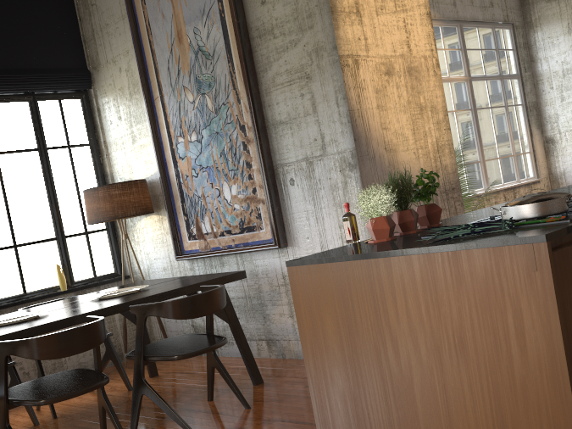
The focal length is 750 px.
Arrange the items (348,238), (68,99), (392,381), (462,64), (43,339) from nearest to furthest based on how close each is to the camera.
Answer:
(392,381)
(348,238)
(43,339)
(68,99)
(462,64)

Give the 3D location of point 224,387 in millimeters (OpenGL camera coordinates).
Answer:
(-550, -1543, -6601)

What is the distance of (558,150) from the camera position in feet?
55.1

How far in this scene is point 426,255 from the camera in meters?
2.94

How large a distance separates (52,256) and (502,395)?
661 cm

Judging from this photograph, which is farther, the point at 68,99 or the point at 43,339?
the point at 68,99

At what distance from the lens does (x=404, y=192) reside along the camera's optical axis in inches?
148

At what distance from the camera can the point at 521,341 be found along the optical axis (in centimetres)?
271

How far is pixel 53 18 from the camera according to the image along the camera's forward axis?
8731mm

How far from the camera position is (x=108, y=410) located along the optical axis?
525cm

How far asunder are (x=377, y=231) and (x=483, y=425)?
1.06 metres

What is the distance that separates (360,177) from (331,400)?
3285mm

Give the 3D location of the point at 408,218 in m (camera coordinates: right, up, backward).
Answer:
(0.60, -0.02, -3.76)

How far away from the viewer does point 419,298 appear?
9.80 feet

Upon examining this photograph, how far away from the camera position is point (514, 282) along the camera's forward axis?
8.86ft

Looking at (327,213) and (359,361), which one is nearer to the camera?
(359,361)

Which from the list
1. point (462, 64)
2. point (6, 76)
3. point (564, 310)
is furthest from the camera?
point (462, 64)

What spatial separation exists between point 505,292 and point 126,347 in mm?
6350

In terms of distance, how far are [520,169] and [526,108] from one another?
1.42 metres

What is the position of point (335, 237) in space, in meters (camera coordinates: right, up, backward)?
(0.44, -0.21, -6.72)

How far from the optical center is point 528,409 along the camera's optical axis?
273 cm

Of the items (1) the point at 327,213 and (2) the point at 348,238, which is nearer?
(2) the point at 348,238

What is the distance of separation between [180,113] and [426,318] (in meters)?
5.35
